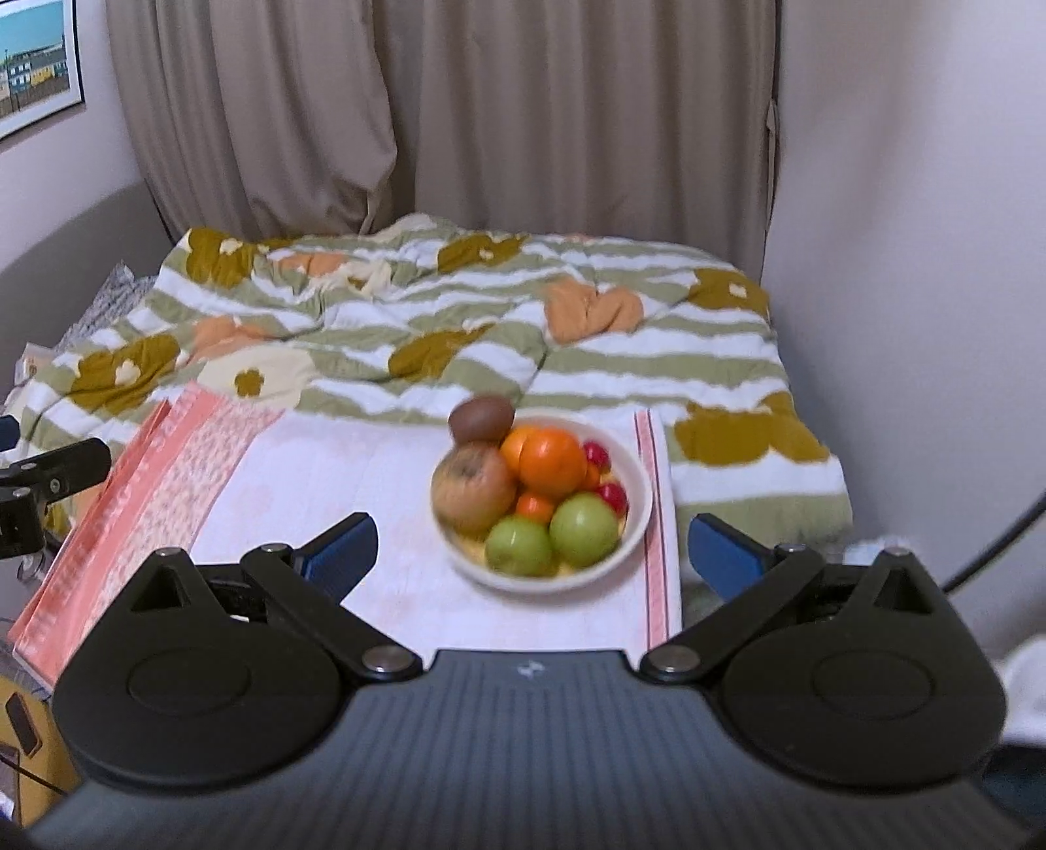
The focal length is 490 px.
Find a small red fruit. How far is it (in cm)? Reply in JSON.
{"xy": [601, 461], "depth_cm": 46.3}
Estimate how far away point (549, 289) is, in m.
1.04
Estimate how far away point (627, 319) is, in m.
1.01
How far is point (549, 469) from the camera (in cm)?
39.7
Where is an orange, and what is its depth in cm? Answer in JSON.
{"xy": [554, 464], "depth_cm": 39.7}
